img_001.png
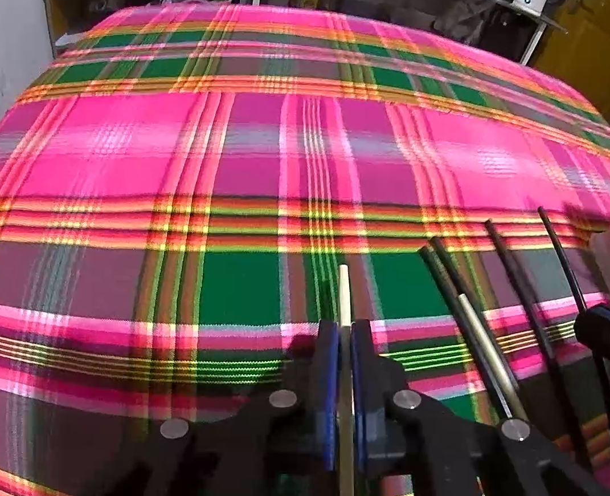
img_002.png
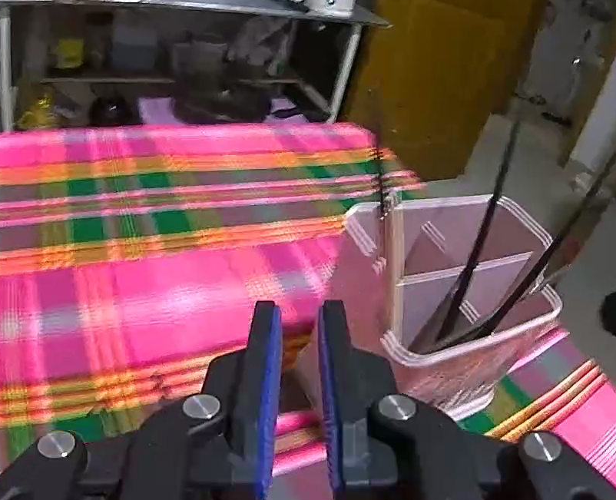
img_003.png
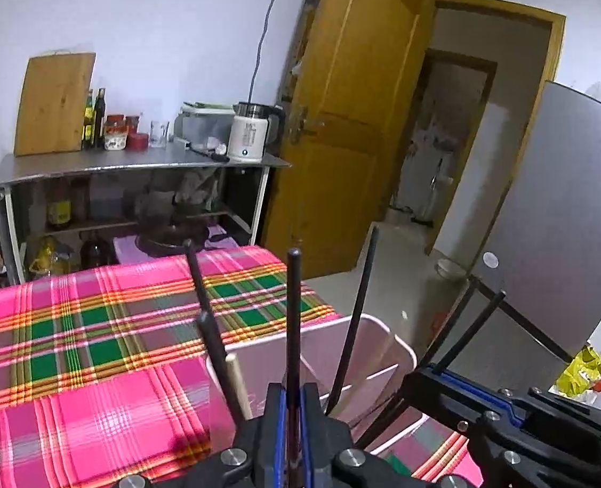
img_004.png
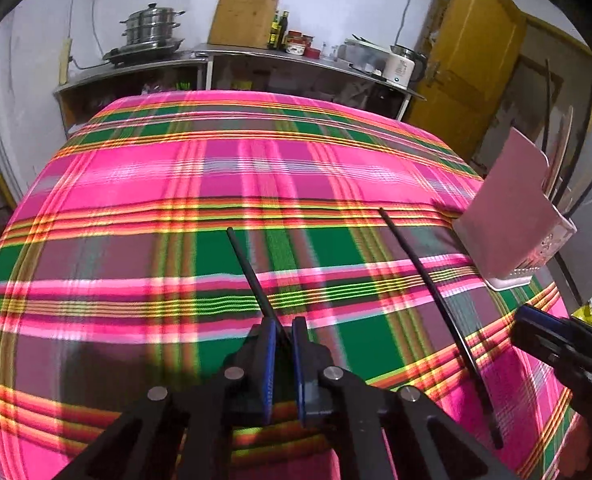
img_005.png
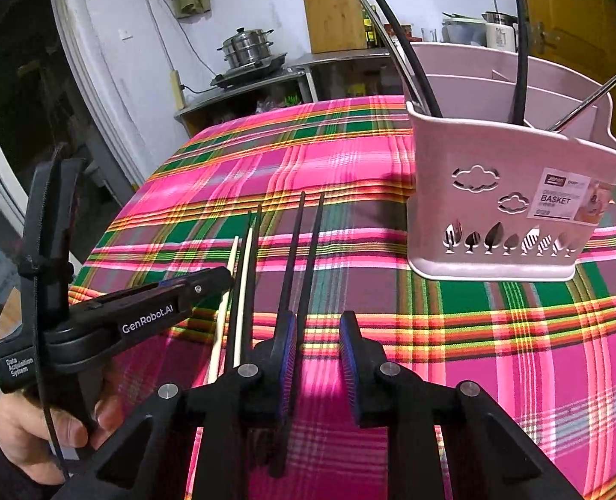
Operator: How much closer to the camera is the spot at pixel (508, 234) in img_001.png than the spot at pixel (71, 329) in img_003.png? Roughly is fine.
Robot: 6 inches
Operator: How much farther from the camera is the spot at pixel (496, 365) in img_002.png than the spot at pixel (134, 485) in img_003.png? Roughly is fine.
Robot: 10 inches
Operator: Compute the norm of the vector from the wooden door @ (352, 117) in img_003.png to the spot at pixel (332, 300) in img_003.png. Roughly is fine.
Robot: ~41 inches
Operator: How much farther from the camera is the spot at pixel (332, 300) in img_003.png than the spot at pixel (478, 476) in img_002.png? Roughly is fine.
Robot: 71 inches
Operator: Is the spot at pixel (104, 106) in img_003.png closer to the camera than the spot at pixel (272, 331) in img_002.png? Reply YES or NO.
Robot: NO
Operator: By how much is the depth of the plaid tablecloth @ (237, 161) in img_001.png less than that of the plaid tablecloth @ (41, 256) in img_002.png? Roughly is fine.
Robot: 7 inches
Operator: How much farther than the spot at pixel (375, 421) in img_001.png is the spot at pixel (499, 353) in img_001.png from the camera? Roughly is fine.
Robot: ~3 inches
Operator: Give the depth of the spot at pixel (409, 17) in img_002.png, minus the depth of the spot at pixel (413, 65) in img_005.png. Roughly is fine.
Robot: 53 inches
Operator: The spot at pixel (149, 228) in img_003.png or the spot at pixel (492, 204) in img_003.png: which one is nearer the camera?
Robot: the spot at pixel (149, 228) in img_003.png
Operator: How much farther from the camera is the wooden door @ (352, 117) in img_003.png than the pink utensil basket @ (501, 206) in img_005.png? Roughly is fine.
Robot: 59 inches
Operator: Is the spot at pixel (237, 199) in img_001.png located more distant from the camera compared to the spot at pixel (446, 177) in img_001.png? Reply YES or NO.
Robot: NO
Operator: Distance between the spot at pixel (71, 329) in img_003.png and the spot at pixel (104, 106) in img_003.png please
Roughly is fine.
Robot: ~48 inches
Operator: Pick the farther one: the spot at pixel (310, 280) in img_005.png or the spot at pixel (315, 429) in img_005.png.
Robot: the spot at pixel (310, 280) in img_005.png
